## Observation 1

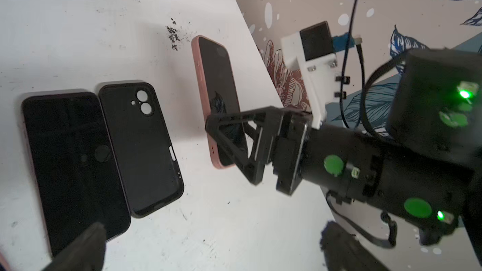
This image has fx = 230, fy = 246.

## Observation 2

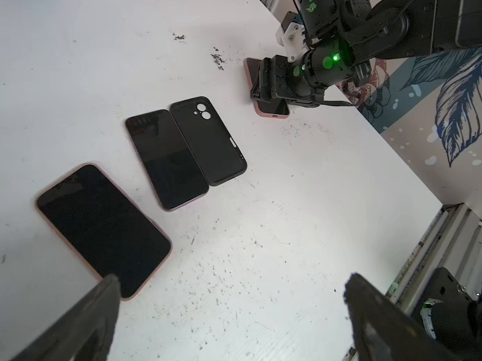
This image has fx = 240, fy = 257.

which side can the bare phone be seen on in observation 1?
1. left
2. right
1
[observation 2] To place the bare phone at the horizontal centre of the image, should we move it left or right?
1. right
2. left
1
